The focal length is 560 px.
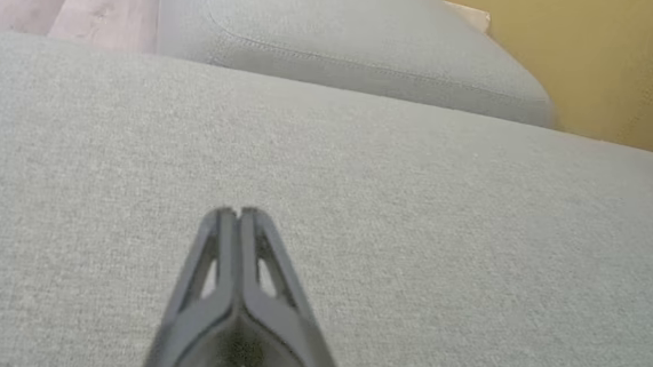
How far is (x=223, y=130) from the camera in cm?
36.8

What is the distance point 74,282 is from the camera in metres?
0.226

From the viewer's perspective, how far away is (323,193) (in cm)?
33.9

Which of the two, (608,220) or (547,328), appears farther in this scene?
(608,220)

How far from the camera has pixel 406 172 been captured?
395 mm

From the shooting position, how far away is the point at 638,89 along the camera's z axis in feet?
2.732

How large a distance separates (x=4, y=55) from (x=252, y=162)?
211 millimetres

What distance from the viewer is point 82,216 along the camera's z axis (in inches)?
10.09

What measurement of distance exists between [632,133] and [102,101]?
76.1 cm

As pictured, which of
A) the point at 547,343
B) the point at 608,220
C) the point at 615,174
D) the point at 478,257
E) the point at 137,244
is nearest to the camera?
the point at 137,244

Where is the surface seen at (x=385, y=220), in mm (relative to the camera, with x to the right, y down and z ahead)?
(33, 21, 337)

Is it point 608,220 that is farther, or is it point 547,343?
point 608,220

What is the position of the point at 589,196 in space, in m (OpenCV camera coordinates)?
(0.198, 0.009, 0.462)

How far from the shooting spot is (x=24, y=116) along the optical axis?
12.25 inches

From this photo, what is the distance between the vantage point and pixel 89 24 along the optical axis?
1411 mm

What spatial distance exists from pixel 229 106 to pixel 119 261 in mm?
188

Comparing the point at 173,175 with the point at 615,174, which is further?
the point at 615,174

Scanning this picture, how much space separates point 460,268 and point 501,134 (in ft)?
0.796

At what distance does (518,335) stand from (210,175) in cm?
18.2

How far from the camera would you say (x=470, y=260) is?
332 millimetres

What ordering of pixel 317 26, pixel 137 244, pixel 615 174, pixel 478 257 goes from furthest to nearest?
pixel 317 26
pixel 615 174
pixel 478 257
pixel 137 244

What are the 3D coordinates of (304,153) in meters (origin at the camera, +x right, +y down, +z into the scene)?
(-0.015, -0.020, 0.374)

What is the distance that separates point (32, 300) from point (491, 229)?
0.269 m
